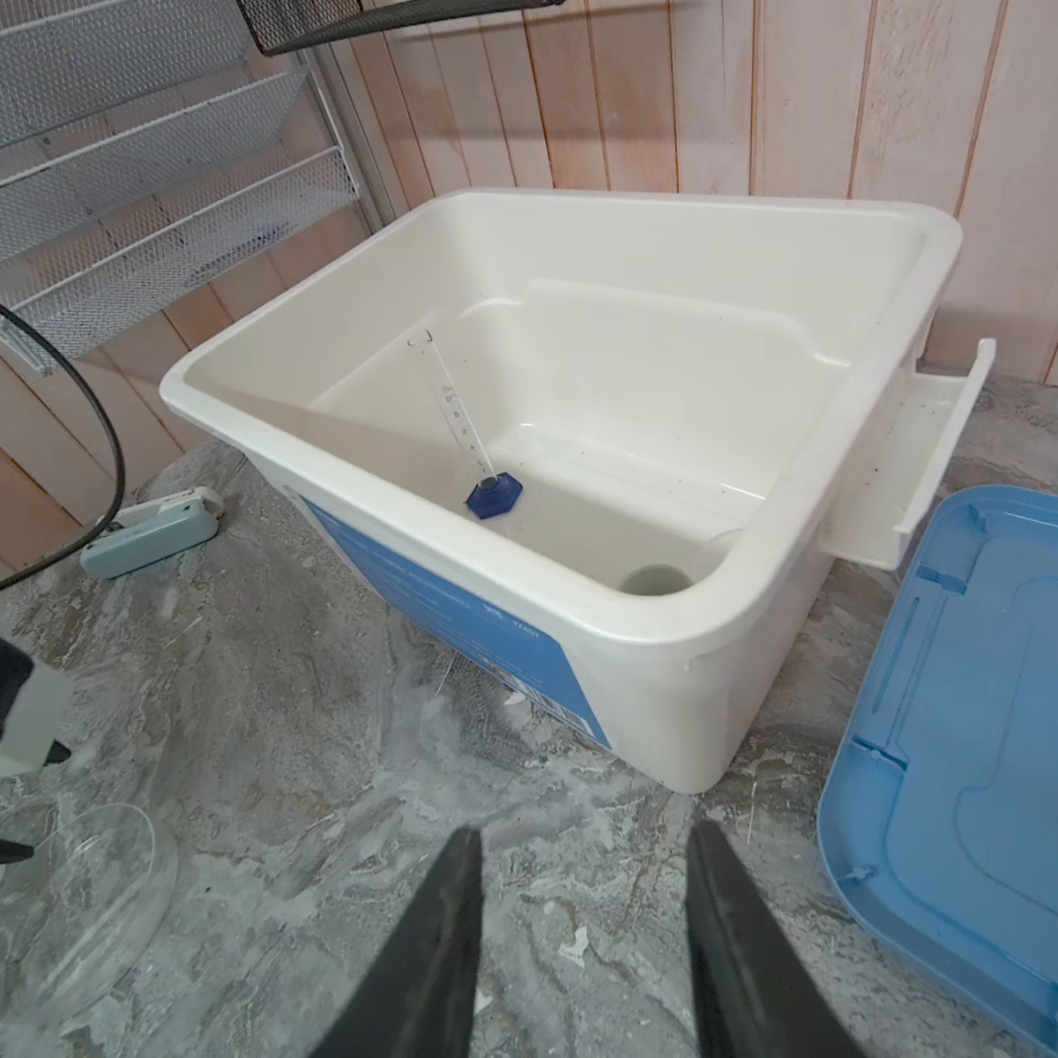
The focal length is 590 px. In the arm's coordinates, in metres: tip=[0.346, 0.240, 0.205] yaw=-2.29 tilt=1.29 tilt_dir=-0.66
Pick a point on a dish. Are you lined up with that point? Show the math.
Dish: at (88, 897)
Where the gripper would land if it went straight down: (682, 1042)
Gap right in the image ~ -0.306 m
Gap up in the image ~ 0.067 m
Image right, in the arm's axes = (cos(yaw), sin(yaw)) = (cos(-2.29), sin(-2.29)) = (-0.659, -0.752)
Image up, in the arm's axes = (-sin(yaw), cos(yaw)) = (0.752, -0.659)
Move = gap right * image right + gap up * image up = -0.306 * (-0.659, -0.752) + 0.067 * (0.752, -0.659) = (0.252, 0.186) m
New position = tip + move = (0.346, 0.240) + (0.252, 0.186) = (0.598, 0.426) m
Length of the move = sqrt(0.252**2 + 0.186**2) = 0.313 m
Lined up (within 0.02 m)? 0.313 >= 0.02, so no
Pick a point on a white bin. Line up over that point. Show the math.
White bin: at (510, 587)
Where the gripper would land if it went straight down: (682, 1042)
Gap right in the image ~ -0.022 m
Gap up in the image ~ 0.072 m
Image right, in the arm's axes = (cos(yaw), sin(yaw)) = (cos(-2.29), sin(-2.29)) = (-0.659, -0.752)
Image up, in the arm's axes = (-sin(yaw), cos(yaw)) = (0.752, -0.659)
Move = gap right * image right + gap up * image up = -0.022 * (-0.659, -0.752) + 0.072 * (0.752, -0.659) = (0.069, -0.031) m
New position = tip + move = (0.346, 0.240) + (0.069, -0.031) = (0.415, 0.209) m
Length of the move = sqrt(0.069**2 + (-0.031)**2) = 0.076 m
Lined up before the move (within 0.02 m)? 0.076 >= 0.02, so no
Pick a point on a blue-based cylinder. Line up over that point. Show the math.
Blue-based cylinder: at (458, 421)
Where the gripper would land if it went straight down: (682, 1042)
Gap right in the image ~ -0.122 m
Gap up in the image ~ 0.349 m
Image right, in the arm's axes = (cos(yaw), sin(yaw)) = (cos(-2.29), sin(-2.29)) = (-0.659, -0.752)
Image up, in the arm's axes = (-sin(yaw), cos(yaw)) = (0.752, -0.659)
Move = gap right * image right + gap up * image up = -0.122 * (-0.659, -0.752) + 0.349 * (0.752, -0.659) = (0.343, -0.138) m
New position = tip + move = (0.346, 0.240) + (0.343, -0.138) = (0.689, 0.102) m
Length of the move = sqrt(0.343**2 + (-0.138)**2) = 0.370 m
Lined up before the move (within 0.02 m)? 0.370 >= 0.02, so no
